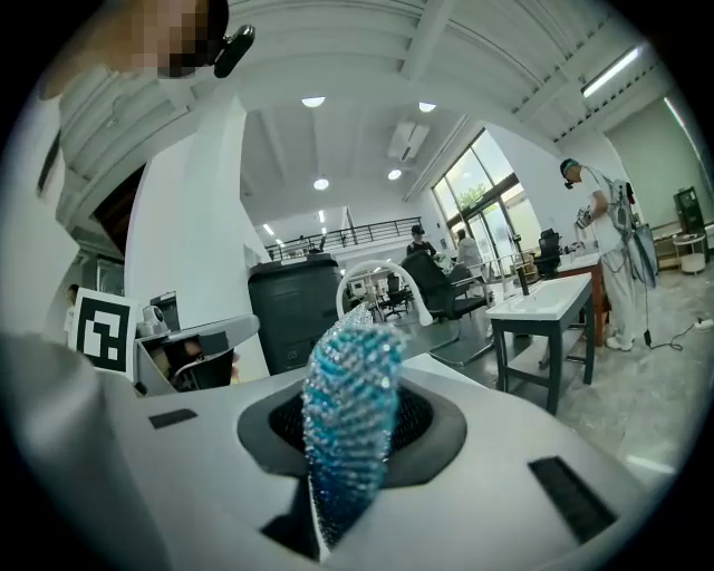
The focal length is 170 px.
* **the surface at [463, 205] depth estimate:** 4.24 metres
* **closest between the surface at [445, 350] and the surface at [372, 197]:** the surface at [445, 350]
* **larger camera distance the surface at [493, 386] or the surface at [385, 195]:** the surface at [385, 195]
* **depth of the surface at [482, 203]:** 3.61 metres
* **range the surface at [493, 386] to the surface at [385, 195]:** 6.24 metres
